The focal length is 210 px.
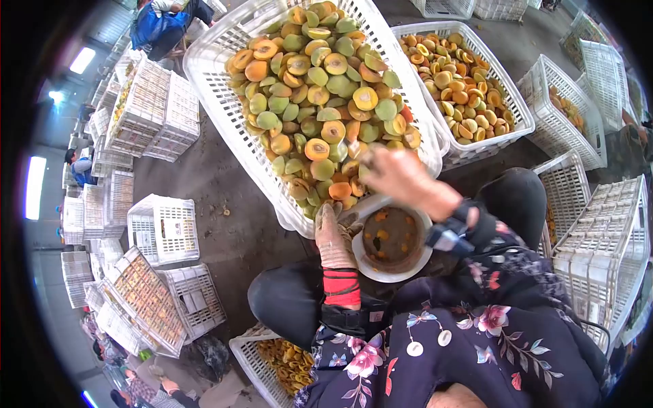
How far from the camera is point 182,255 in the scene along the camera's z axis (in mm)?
800

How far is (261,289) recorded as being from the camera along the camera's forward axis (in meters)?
0.355

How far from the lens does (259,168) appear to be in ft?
1.309

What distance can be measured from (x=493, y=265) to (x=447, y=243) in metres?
0.086

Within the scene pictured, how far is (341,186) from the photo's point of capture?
445 mm

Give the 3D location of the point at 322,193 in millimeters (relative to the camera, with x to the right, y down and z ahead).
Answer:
(-56, -40, 478)

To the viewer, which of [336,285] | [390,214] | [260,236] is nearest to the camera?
[336,285]

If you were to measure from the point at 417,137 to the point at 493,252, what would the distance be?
11.05 inches

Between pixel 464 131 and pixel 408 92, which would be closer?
pixel 408 92

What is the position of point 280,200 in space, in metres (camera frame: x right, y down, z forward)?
(-0.138, -0.023, 0.424)

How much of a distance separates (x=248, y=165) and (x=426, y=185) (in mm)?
321

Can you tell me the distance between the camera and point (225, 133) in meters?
0.325

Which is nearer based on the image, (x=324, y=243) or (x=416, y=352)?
(x=416, y=352)

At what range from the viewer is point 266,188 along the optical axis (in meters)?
0.398

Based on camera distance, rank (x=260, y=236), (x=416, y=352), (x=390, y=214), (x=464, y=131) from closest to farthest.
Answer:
1. (x=416, y=352)
2. (x=464, y=131)
3. (x=390, y=214)
4. (x=260, y=236)

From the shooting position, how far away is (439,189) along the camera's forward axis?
29.4 cm

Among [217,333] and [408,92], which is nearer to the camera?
[408,92]

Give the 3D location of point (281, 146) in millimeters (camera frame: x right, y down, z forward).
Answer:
(-140, -138, 420)

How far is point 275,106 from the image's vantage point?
362 mm

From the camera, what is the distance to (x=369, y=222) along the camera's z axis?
2.572ft

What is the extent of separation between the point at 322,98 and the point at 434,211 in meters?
0.306

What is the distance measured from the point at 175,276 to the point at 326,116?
3.278 ft

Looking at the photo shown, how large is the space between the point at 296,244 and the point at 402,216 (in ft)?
1.443
